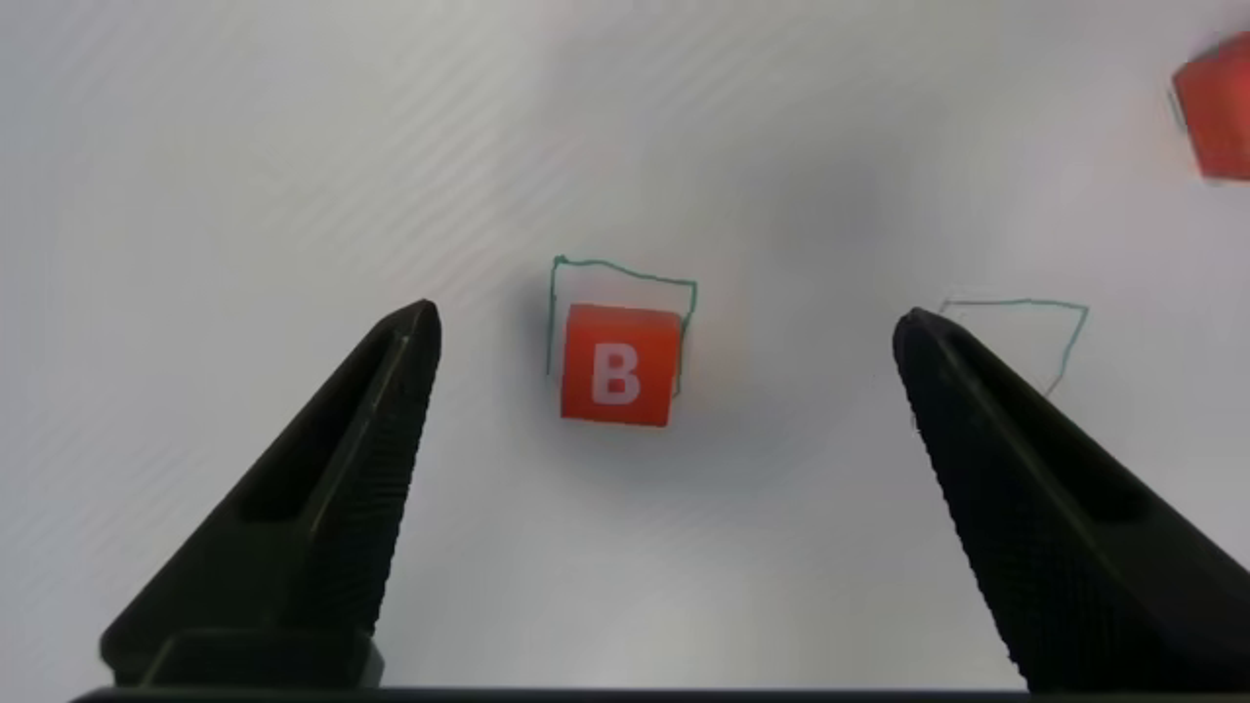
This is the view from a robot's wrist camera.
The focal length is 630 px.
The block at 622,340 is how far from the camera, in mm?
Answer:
167 mm
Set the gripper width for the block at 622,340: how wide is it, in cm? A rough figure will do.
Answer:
3 cm
